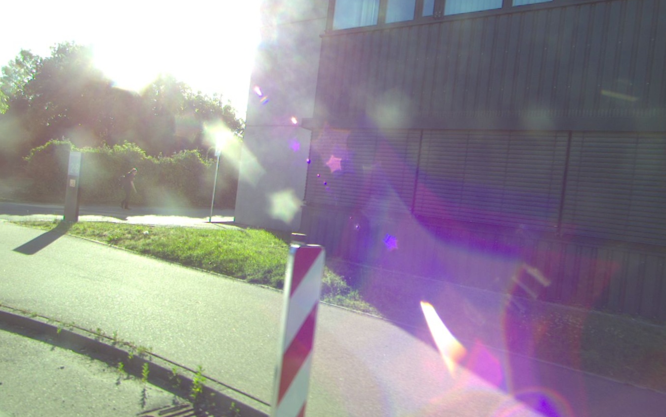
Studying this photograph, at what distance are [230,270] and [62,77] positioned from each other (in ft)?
196

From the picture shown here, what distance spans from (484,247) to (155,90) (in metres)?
65.0

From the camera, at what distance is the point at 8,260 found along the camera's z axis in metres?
7.72

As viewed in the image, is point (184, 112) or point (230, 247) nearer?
point (230, 247)

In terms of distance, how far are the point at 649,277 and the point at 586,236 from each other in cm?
94

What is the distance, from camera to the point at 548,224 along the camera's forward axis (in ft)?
24.4

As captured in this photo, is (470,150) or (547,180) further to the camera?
(470,150)

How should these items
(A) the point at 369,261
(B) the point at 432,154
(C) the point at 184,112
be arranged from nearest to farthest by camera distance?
(B) the point at 432,154, (A) the point at 369,261, (C) the point at 184,112

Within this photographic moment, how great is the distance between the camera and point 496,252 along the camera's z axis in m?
8.02

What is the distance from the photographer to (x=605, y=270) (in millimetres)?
7064

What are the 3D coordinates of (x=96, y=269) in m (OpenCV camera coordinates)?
(-3.70, 0.91, 7.69)

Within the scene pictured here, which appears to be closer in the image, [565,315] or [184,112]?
[565,315]

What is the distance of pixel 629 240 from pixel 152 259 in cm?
796

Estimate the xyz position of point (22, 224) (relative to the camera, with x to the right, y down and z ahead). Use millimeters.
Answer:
(-8548, 418, 13589)

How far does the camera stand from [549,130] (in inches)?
294

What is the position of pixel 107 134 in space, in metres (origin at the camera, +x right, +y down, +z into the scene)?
(-28.78, -9.03, 62.75)

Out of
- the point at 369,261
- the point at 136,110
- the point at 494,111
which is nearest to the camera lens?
the point at 494,111

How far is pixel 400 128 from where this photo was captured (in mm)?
9003

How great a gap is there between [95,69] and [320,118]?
56.2 meters

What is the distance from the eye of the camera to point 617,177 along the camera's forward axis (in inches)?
274

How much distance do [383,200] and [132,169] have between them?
1871 centimetres

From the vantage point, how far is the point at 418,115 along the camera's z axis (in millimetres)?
8948

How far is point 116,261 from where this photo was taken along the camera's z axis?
8.61 meters
